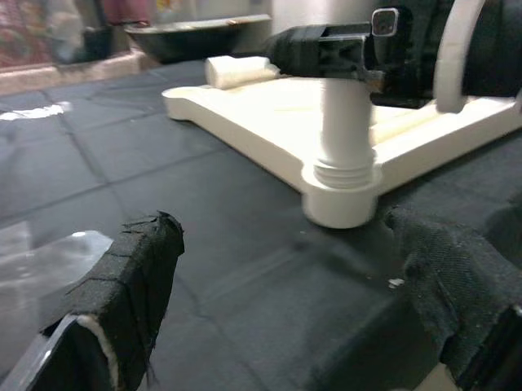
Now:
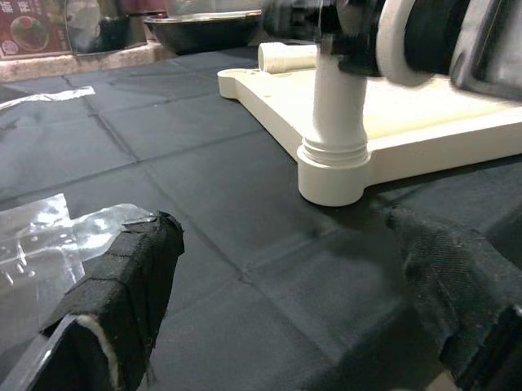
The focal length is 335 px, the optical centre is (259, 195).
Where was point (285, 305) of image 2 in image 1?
[235, 343]
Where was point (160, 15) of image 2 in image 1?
[143, 23]
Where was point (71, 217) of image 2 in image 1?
[31, 248]
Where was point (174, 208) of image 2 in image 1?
hidden
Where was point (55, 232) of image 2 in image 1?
[12, 265]
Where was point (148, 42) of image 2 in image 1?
[133, 51]
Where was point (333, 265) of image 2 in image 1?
[288, 296]
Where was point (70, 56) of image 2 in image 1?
[52, 68]
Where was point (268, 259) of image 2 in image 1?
[224, 291]
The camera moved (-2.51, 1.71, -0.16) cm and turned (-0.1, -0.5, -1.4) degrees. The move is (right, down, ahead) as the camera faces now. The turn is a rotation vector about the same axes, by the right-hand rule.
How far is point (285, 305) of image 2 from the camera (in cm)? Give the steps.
Same point in image 1: (235, 343)
Lens distortion: small
With the camera's turn undone = (235, 343) rotated by (0.1, 0.5, 1.4) degrees = (234, 342)
Disparity in x = 234 - 285 = -51 px
Pixels from centre = 234 - 259 = -25 px
Depth = (focal length * move right - pixels from centre * move ahead) / disparity = (335 * (-2.51) - (-25) * (-0.16)) / (-51) = (-840.85 - 4) / (-51) = -844.85 / (-51) = 16.6 cm
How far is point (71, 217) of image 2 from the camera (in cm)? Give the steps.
Same point in image 1: (31, 248)
Lens distortion: small
With the camera's turn undone = (31, 248) rotated by (0.1, 0.5, 1.4) degrees = (34, 242)
Disparity in x = 34 - 71 = -37 px
Pixels from centre = 34 - 259 = -225 px
Depth = (focal length * move right - pixels from centre * move ahead) / disparity = (335 * (-2.51) - (-225) * (-0.16)) / (-37) = (-840.85 - 36) / (-37) = -876.85 / (-37) = 23.7 cm
